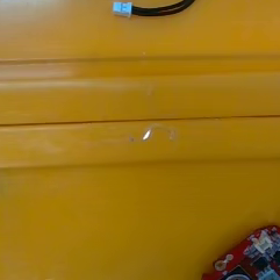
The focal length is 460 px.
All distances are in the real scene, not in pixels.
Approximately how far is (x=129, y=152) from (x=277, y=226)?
0.109 m

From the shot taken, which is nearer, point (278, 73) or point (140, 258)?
point (278, 73)

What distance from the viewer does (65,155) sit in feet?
0.540

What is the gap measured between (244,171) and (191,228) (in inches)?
1.61

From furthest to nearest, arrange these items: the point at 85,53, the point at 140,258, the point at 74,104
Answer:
the point at 140,258, the point at 85,53, the point at 74,104

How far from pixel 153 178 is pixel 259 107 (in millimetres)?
82

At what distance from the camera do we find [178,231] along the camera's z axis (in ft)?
0.792

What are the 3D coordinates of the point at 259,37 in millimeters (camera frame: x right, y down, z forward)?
(57, -47, 229)

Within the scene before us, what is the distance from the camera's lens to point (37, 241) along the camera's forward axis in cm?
23.5

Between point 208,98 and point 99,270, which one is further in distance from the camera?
point 99,270

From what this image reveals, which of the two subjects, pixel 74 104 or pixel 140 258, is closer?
pixel 74 104

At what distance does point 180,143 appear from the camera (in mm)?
168

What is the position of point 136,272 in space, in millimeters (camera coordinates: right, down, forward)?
(-2, 73, 244)

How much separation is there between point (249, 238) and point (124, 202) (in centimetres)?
6.8

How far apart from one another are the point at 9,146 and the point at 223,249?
0.137 metres

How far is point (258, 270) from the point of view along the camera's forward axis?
241 mm

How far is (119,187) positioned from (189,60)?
2.79 inches

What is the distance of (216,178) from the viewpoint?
0.781 ft

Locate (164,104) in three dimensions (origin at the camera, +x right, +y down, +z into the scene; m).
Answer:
(0.008, -0.012, 0.165)

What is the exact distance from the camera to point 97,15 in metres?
0.220

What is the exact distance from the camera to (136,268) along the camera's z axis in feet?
0.798

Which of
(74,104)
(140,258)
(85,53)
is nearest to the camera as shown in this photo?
(74,104)

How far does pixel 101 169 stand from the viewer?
0.232m
